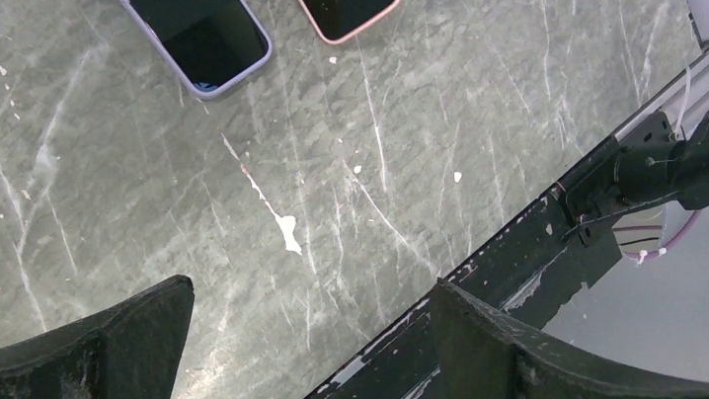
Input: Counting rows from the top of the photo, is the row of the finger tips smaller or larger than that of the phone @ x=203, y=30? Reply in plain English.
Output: The row number is larger for the finger tips.
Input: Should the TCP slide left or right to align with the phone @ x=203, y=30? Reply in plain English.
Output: Compared with the jaws, the phone @ x=203, y=30 is off to the left.
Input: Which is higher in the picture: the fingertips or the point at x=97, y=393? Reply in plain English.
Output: The fingertips are higher in the picture.
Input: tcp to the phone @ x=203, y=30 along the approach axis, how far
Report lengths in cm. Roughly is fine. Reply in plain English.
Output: Ignoring sideways offset, the phone @ x=203, y=30 is ahead of the fingertips along the gripper's pointing direction by 23 cm.
